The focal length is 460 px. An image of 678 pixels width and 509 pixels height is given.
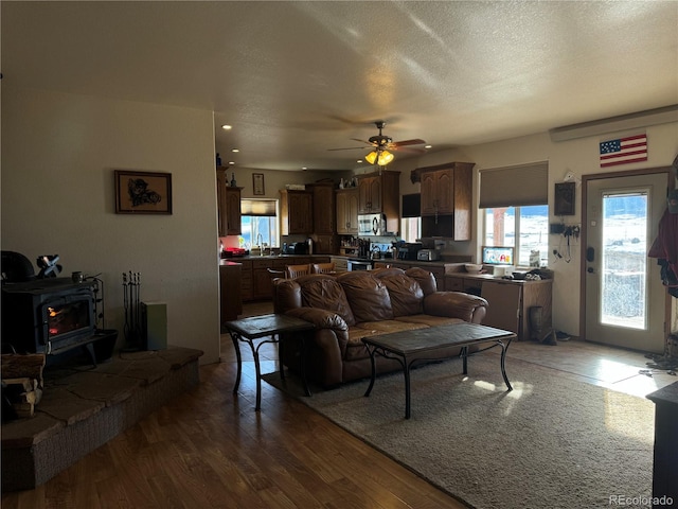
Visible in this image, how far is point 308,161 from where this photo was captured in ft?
28.1

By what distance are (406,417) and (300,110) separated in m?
3.17

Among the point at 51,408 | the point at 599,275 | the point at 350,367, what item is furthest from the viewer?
the point at 599,275

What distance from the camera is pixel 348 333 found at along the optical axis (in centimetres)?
407

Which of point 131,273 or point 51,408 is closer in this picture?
point 51,408

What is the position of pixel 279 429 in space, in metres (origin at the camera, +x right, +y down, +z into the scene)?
(-0.42, 1.24, 3.25)

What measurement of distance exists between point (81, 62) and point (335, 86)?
6.36ft

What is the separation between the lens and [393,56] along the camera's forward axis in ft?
10.9

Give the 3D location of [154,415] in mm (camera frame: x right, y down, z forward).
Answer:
(-1421, 1234, 3539)

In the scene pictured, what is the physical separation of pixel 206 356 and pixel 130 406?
1.58m

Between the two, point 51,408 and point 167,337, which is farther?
point 167,337

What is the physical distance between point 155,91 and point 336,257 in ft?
18.7

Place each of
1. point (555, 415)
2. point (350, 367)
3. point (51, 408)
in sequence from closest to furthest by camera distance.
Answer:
point (51, 408) → point (555, 415) → point (350, 367)

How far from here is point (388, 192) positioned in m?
8.28

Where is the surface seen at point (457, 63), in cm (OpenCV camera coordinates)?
(89, -144, 346)

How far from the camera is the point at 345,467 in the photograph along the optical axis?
2.73 m

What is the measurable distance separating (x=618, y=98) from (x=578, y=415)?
3.04 metres

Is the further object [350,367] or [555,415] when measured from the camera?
[350,367]

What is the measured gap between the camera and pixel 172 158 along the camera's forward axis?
4.58 m

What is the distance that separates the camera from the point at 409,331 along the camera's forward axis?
3.91 metres

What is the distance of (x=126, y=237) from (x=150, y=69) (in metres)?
1.65

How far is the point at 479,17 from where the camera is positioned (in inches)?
107

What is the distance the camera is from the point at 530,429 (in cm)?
316
